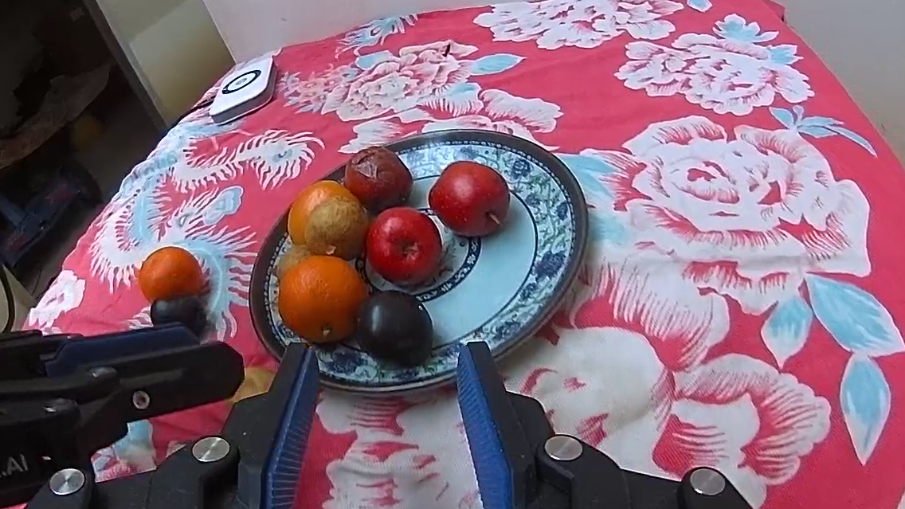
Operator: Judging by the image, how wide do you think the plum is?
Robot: About 26 millimeters
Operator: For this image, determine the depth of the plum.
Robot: About 161 millimeters
